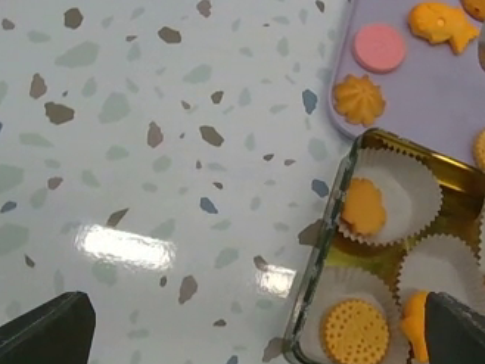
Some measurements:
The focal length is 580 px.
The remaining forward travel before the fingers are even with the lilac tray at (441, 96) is 12.1 in.
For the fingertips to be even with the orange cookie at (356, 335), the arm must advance 4.7 in.
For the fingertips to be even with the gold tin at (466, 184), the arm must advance 8.5 in.
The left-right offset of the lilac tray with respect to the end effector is 5.5 in right.
